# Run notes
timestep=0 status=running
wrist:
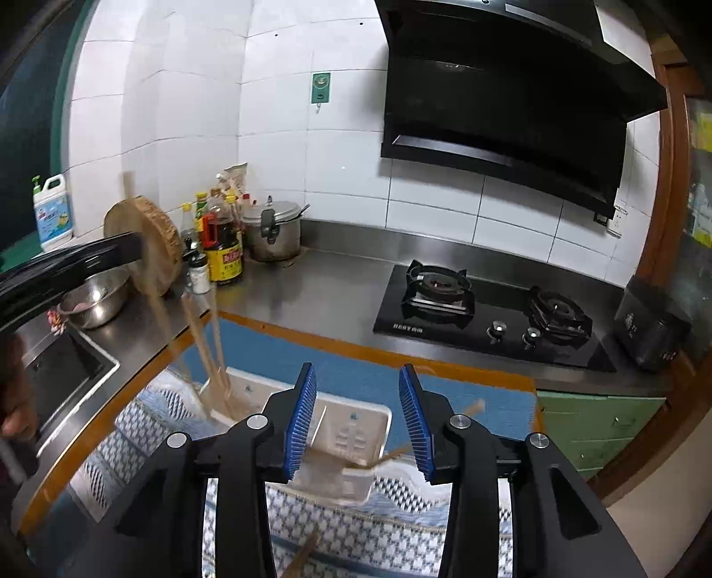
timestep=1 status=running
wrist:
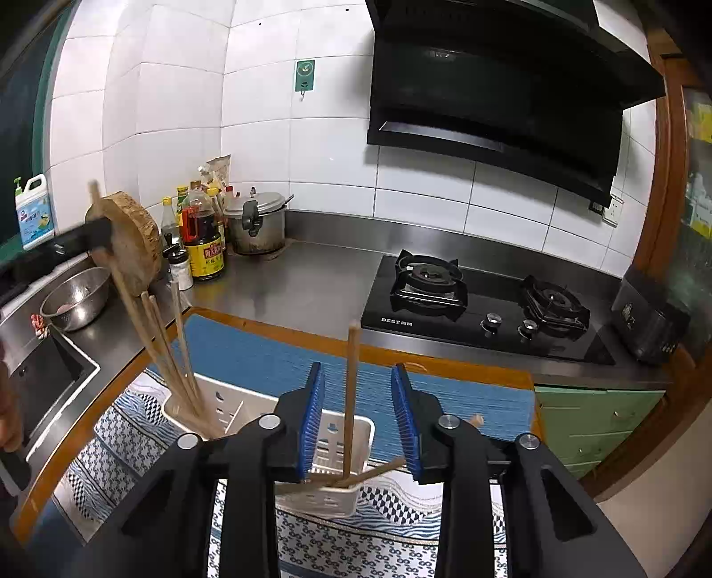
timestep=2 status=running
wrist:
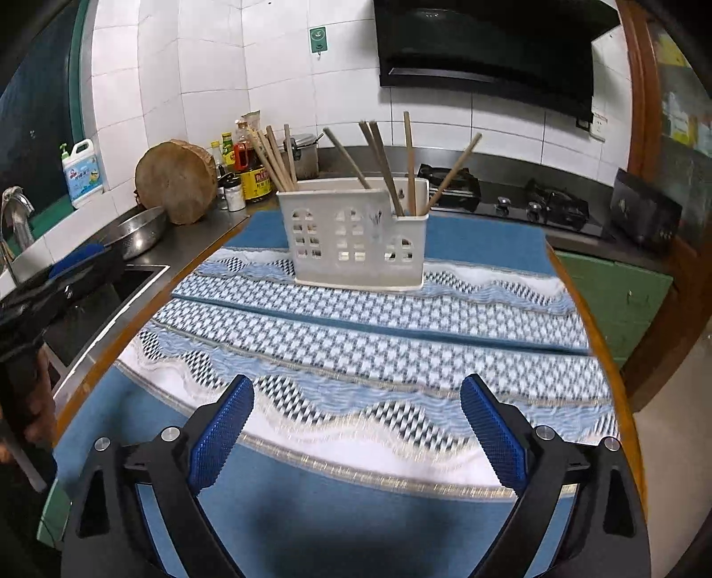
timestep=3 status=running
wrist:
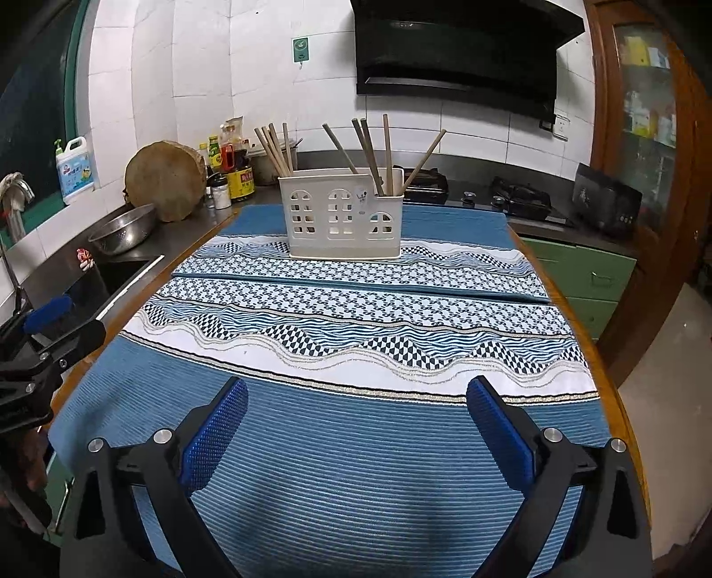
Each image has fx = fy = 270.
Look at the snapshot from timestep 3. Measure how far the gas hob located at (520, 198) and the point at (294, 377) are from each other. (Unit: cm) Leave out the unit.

102.7

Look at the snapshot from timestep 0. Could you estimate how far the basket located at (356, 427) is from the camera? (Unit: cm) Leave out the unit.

27.1

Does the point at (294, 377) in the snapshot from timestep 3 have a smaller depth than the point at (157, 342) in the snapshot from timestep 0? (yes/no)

Yes.

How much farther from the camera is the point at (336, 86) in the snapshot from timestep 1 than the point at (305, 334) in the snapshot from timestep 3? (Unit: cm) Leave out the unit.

40.3

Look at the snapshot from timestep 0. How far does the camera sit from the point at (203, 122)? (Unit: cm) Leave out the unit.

72.5

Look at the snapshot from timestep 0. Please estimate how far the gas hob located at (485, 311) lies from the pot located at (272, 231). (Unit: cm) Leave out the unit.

67.8

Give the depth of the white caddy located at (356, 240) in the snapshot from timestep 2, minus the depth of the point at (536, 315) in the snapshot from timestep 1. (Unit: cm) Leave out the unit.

-32.8

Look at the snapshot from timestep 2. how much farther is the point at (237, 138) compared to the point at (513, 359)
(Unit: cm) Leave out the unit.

47.7

